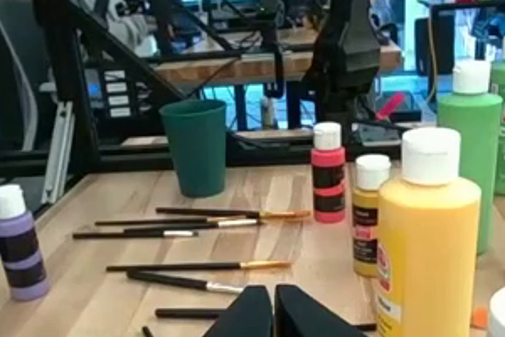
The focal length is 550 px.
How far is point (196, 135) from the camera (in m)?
0.64
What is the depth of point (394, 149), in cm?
73.1
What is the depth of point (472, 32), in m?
3.74
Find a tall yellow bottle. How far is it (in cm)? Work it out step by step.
Position in the image: (428, 199)
Opposite edges: (377, 247), (476, 255)
Apparent size = √((476 - 377)² + (255 - 247)²) = 99 px
Real size ≈ 4.8 cm
Depth = focal length × real size / apparent size = 550 × 4.8 / 99 = 26.7 cm
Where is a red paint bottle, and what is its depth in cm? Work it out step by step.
Position in the image: (327, 154)
Opposite edges: (328, 123), (328, 221)
Apparent size = 221 - 123 = 98 px
Real size ≈ 10.1 cm
Depth = focal length × real size / apparent size = 550 × 10.1 / 98 = 56.7 cm
